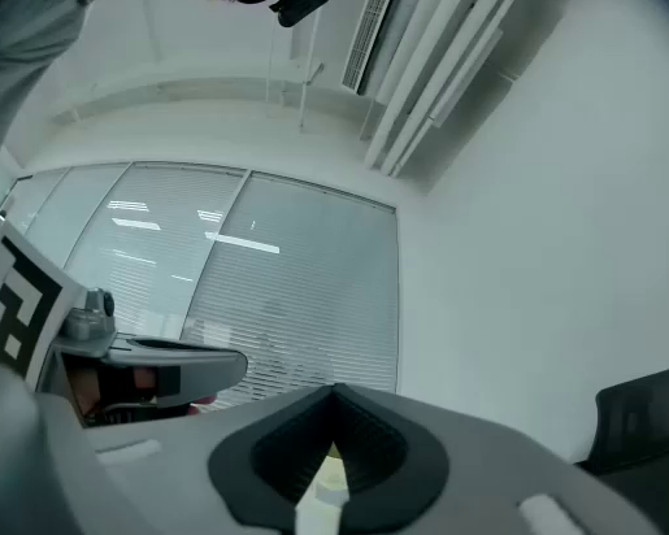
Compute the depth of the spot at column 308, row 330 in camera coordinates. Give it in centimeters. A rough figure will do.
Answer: Approx. 92 centimeters
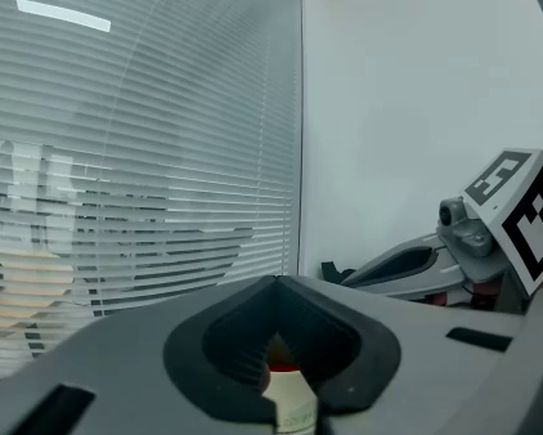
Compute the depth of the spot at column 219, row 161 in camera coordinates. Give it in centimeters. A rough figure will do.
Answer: Approx. 45 centimeters
